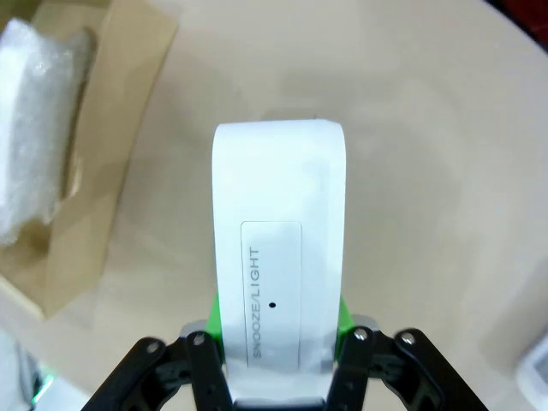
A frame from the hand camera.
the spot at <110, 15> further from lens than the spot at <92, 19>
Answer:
no
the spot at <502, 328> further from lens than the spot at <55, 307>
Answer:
yes
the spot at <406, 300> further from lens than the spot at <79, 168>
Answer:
yes
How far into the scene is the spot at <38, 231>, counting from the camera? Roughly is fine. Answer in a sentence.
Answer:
The camera is 26 cm from the spot at <38, 231>.
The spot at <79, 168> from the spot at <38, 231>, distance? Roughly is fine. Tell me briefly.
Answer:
Straight line: 16 cm.
